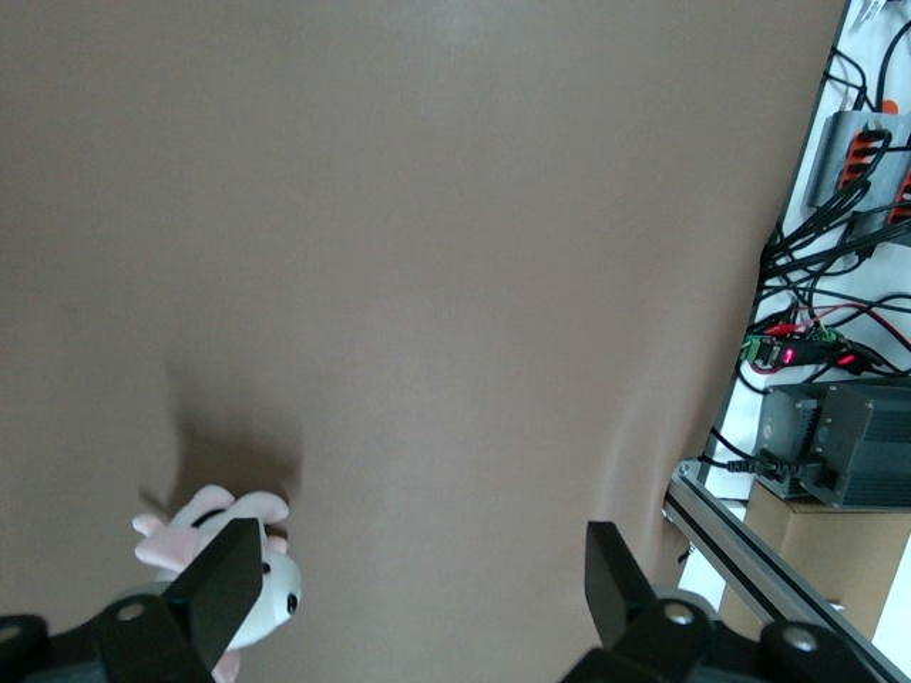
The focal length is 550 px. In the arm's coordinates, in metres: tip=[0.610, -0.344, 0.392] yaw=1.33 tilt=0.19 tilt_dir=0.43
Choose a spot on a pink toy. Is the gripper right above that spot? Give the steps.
Pink toy: at (168, 547)
Going straight down, the gripper lands at: (401, 317)
Gap right in the picture ≈ -0.194 m
Gap up in the picture ≈ -0.155 m
Picture right, in the arm's axes = (cos(yaw), sin(yaw)) = (cos(1.33), sin(1.33)) = (0.238, 0.971)
Picture up, in the arm's axes = (-sin(yaw), cos(yaw)) = (-0.971, 0.238)
Move = gap right · picture right + gap up · picture up = -0.194 · (0.238, 0.971) + (-0.155) · (-0.971, 0.238) = (0.104, -0.225) m
Target = tip + move = (0.610, -0.344) + (0.104, -0.225) = (0.714, -0.569) m
Length of the move = √(0.104² + (-0.225)²) = 0.248 m
Lined up (within 0.02 m)? 0.248 ≥ 0.02, so no
